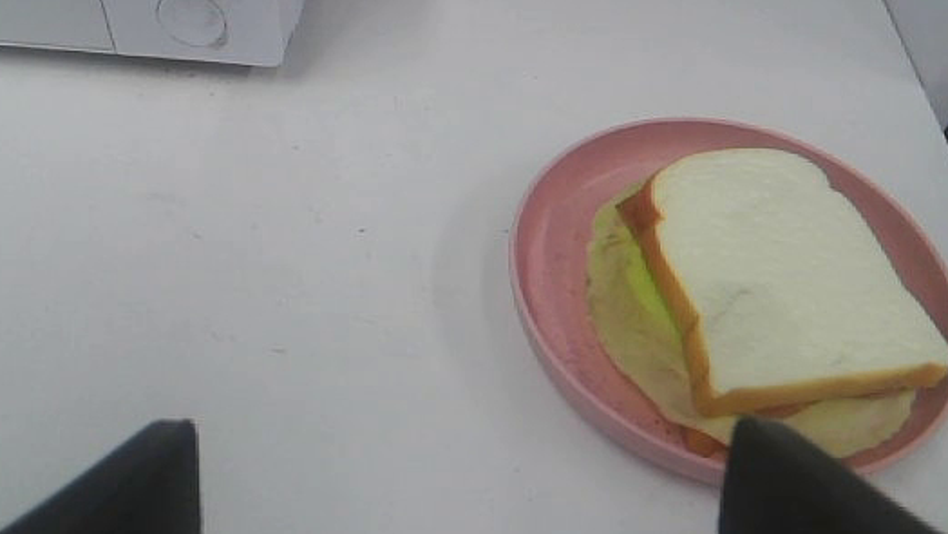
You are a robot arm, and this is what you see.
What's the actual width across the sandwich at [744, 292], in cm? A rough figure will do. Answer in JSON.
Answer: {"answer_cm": 13}
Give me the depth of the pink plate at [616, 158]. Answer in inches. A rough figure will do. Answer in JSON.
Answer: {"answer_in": 19}
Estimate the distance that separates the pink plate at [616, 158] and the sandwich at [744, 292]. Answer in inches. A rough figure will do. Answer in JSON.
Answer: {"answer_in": 5}
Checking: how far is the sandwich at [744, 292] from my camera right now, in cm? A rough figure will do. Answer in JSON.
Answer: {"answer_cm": 39}
